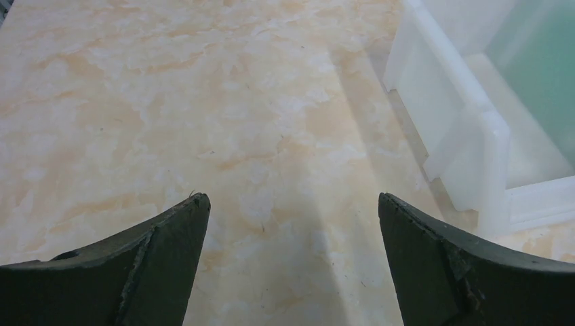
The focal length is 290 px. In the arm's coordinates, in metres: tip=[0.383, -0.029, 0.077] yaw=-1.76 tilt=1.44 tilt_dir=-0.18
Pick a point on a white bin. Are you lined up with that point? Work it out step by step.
White bin: pixel (502, 166)
Spot straight below the gripper: (298, 239)
Error right in the picture ≈ 0.108 m
Error up in the picture ≈ 0.016 m
Picture right, in the arm's axes = (cos(yaw), sin(yaw)) = (cos(-1.76), sin(-1.76)) = (-0.188, -0.982)
Picture up, in the arm's axes = (-sin(yaw), cos(yaw)) = (0.982, -0.188)
Move = error right × picture right + error up × picture up = 0.108 × (-0.188, -0.982) + 0.016 × (0.982, -0.188) = (-0.005, -0.109) m
New position = tip + move = (0.383, -0.029) + (-0.005, -0.109) = (0.378, -0.138) m
Length of the move = √((-0.005)² + (-0.109)²) = 0.109 m
Lined up (within 0.02 m)? 0.109 ≥ 0.02, so no
